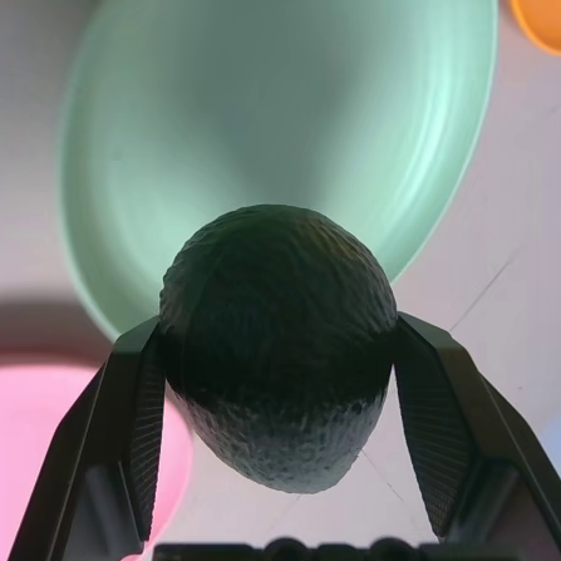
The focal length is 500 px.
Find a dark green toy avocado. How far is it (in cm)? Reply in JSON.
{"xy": [277, 306], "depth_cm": 9.5}
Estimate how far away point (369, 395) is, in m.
0.102
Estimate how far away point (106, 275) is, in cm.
17.9
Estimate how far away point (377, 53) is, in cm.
19.6
